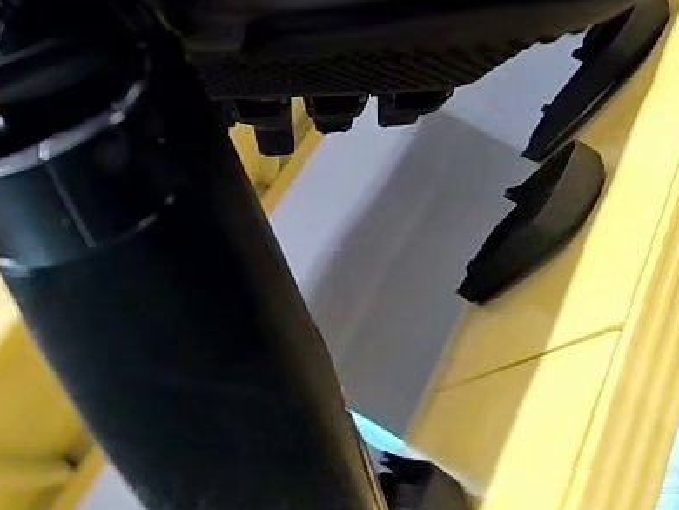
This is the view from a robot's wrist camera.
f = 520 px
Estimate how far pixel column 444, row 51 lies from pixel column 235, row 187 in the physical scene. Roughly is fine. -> 3 cm
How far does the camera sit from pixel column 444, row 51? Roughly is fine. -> 7 cm
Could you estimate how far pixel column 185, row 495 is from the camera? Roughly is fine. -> 7 cm
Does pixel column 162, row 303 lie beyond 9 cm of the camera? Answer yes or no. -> no
